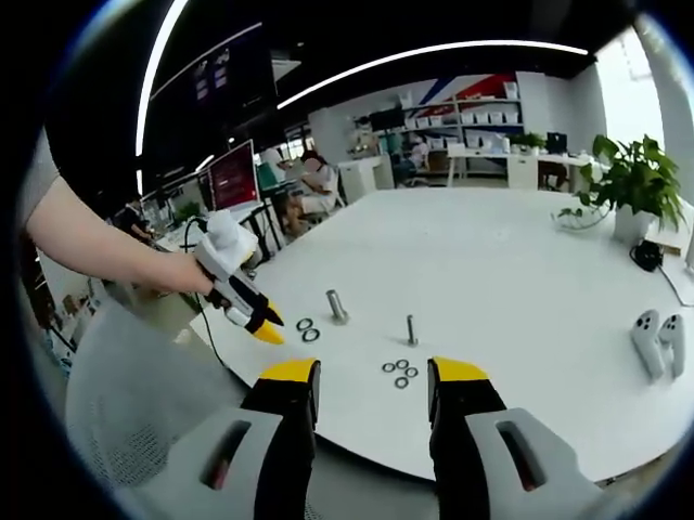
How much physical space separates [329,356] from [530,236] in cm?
60.6

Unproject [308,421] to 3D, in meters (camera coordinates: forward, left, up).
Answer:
(0.067, 0.021, -0.060)

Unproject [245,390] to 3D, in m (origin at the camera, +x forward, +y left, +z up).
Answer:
(0.305, 0.204, -0.223)

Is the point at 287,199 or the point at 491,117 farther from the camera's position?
the point at 491,117

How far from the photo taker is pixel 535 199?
77.4cm

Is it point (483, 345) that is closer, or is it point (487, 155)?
point (483, 345)

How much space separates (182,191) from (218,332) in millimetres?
5332

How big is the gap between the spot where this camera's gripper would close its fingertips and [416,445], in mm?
179

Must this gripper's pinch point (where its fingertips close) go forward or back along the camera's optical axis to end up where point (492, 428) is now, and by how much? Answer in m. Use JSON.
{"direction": "back", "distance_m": 0.080}

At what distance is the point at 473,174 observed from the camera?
15.353 feet

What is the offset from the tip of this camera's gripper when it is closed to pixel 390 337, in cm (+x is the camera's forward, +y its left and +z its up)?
(23.1, -3.1, -7.2)

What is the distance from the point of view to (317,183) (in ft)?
8.433

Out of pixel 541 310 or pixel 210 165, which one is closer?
pixel 541 310

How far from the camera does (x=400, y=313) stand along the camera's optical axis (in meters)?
0.405

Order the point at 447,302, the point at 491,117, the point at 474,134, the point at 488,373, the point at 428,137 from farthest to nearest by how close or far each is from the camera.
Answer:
the point at 428,137
the point at 474,134
the point at 491,117
the point at 447,302
the point at 488,373

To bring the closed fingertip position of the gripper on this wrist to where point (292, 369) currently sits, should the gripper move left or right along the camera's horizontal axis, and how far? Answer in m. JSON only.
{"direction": "left", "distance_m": 0.043}

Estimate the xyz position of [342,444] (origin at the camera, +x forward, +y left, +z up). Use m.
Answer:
(0.211, 0.028, -0.225)

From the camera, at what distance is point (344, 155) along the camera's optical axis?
5.773 meters

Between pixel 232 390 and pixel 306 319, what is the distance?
21.0 centimetres

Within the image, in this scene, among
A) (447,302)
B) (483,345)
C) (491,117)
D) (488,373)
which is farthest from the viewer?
(491,117)

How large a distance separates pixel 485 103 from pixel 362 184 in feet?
11.688

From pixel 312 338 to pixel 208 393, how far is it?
0.789 ft

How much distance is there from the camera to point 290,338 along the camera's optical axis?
1.312 ft

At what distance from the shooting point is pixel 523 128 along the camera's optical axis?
11.439ft

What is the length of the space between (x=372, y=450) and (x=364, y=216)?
851mm

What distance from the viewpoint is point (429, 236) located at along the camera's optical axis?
2.145 ft

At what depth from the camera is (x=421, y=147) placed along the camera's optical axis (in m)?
4.825
